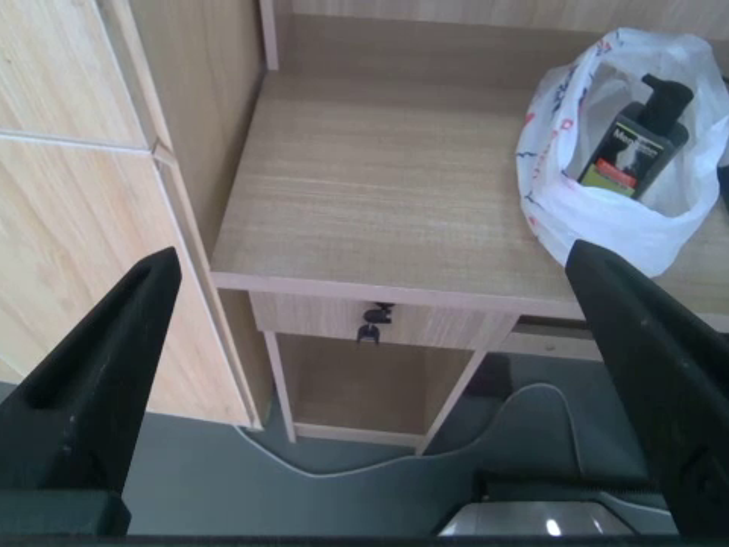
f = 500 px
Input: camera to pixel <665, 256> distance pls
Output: roughly 0.452 metres
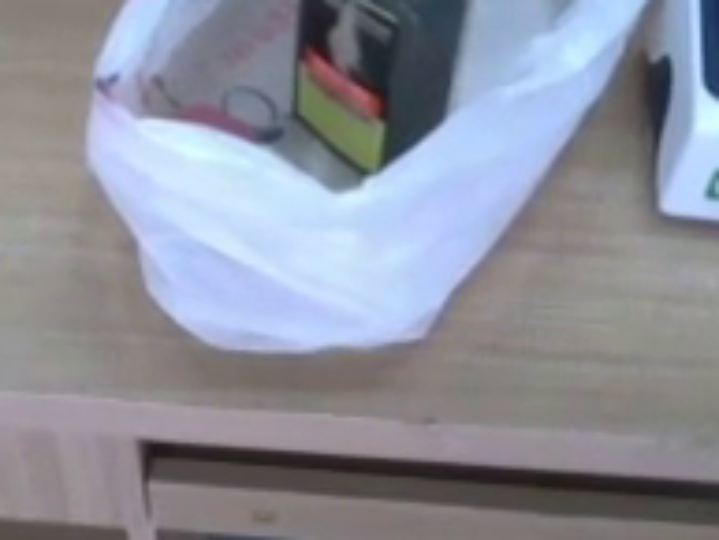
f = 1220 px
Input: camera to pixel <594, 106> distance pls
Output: roughly 0.557 metres
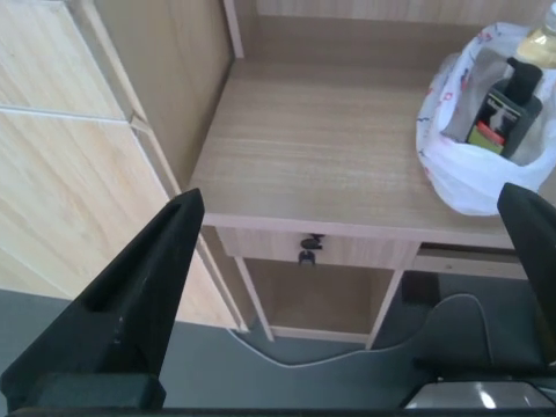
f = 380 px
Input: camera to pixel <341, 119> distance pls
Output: roughly 0.551 metres
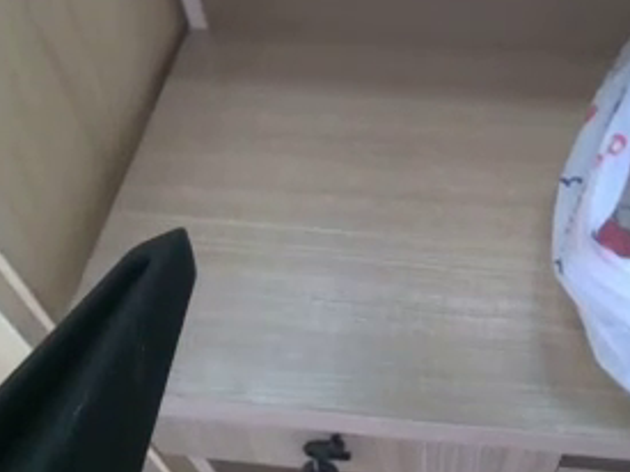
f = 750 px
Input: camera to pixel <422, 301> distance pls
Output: roughly 0.451 metres
